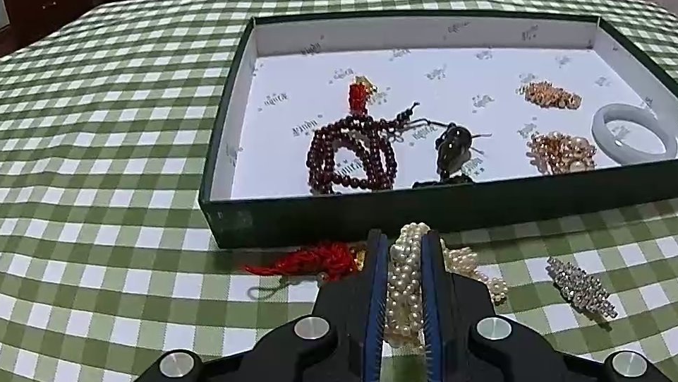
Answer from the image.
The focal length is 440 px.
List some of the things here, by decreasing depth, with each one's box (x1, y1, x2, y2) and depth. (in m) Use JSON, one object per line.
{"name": "white jade bangle", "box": [592, 104, 678, 165], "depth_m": 0.269}
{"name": "black pendant", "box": [435, 124, 472, 182], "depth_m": 0.258}
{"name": "dark red bead bracelet", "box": [306, 105, 416, 194], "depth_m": 0.258}
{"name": "red tassel", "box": [245, 242, 358, 281], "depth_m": 0.190}
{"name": "silver brooch", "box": [547, 256, 617, 319], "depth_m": 0.188}

